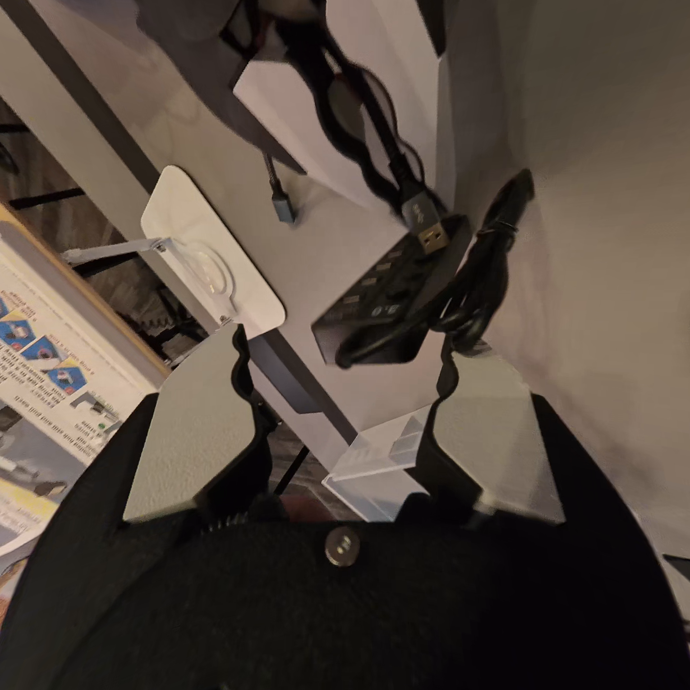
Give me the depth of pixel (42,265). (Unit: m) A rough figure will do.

Somewhere near 0.25 m.

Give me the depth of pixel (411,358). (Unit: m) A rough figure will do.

Somewhere near 0.12 m.

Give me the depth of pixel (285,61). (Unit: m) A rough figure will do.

Somewhere near 0.10 m.

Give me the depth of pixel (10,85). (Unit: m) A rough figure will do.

Somewhere near 0.38 m.

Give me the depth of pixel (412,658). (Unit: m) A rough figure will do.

Somewhere near 0.04 m.

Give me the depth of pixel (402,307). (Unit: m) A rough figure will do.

Somewhere near 0.12 m.

